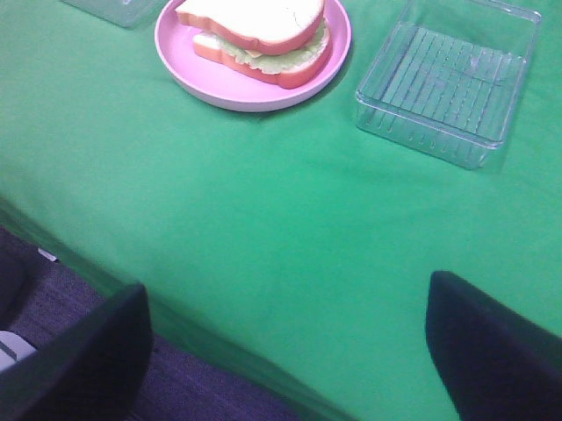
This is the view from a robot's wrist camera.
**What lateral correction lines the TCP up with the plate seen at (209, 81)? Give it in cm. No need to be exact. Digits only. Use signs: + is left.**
+7

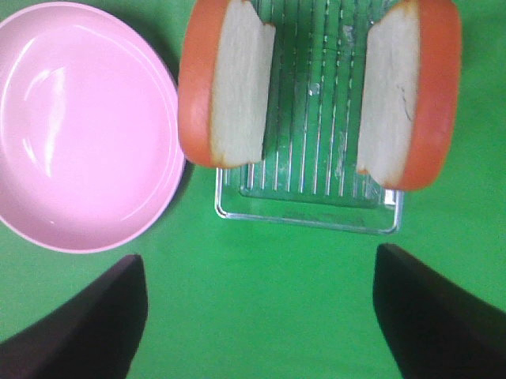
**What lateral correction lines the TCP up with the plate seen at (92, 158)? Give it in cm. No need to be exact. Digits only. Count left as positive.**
+14

